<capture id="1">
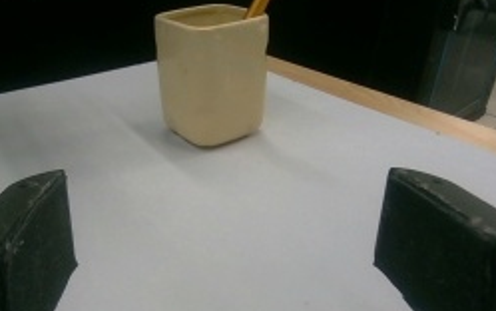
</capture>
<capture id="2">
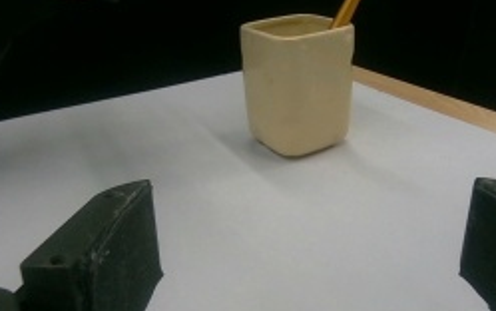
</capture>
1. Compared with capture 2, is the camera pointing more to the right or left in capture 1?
Right.
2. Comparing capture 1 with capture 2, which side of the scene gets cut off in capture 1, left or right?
Left.
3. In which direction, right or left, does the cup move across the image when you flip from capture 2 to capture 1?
Left.
